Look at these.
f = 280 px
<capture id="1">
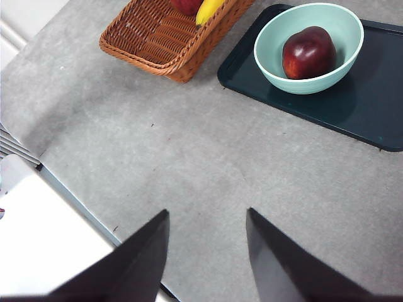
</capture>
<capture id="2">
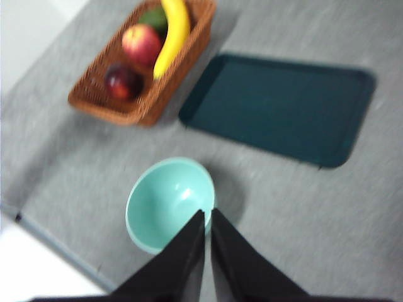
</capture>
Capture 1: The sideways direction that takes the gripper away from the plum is left.
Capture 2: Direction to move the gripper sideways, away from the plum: right.
